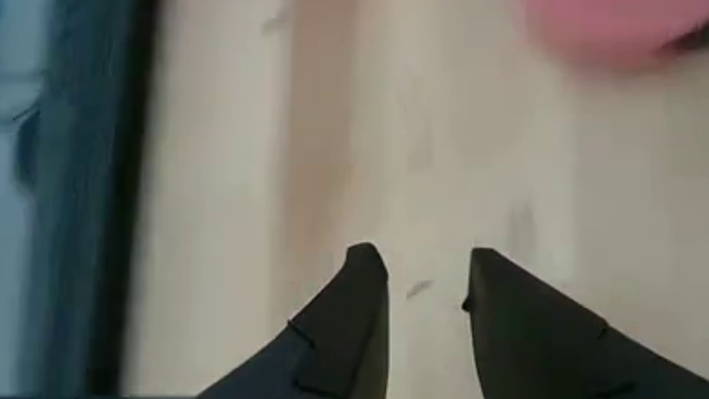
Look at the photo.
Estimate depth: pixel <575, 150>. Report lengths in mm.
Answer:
155 millimetres
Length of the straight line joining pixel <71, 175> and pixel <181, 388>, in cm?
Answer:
8.2 centimetres
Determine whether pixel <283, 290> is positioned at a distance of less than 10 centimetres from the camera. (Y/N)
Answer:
N
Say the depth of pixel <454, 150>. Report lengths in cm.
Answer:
16.9 centimetres
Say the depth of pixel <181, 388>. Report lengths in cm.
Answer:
18.8 centimetres
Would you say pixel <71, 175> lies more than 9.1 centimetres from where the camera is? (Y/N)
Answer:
Y
